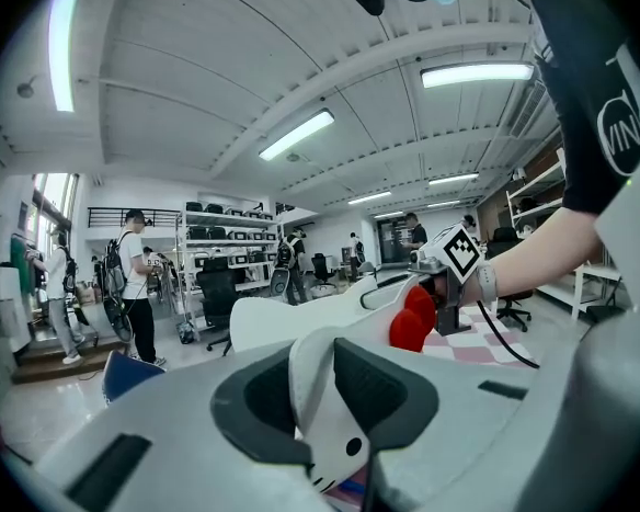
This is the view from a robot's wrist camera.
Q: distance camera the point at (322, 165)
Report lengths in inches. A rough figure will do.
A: 131 inches
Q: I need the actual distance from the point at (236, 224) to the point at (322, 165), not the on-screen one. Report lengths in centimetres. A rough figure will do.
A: 222 centimetres
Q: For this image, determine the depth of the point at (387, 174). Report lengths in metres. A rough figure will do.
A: 3.90 metres
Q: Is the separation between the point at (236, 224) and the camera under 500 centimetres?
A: yes
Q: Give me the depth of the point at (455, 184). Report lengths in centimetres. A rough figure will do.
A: 411 centimetres
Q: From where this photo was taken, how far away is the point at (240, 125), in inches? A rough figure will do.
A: 73 inches
